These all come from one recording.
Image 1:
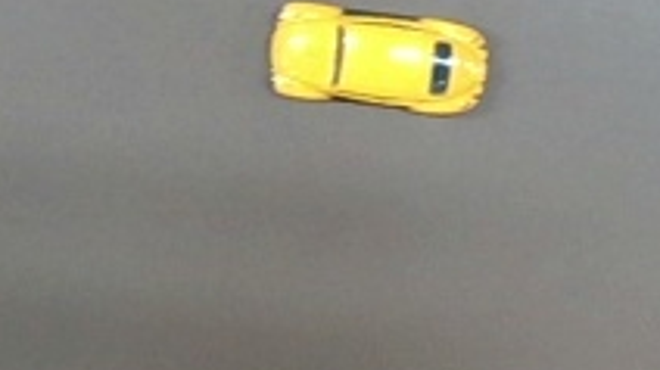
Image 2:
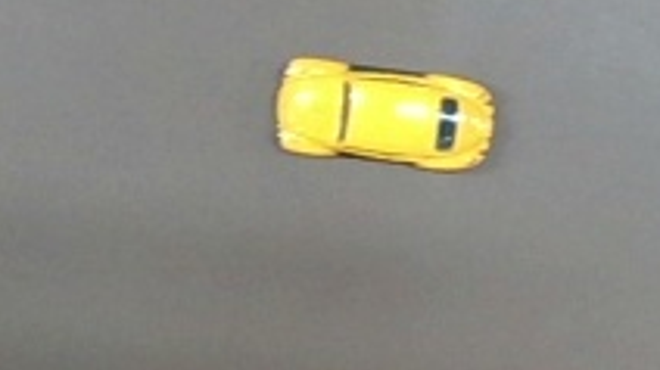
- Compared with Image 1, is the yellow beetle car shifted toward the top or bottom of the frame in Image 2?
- Bottom.
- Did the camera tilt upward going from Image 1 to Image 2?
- Yes.
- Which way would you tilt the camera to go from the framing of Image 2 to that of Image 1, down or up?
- Down.
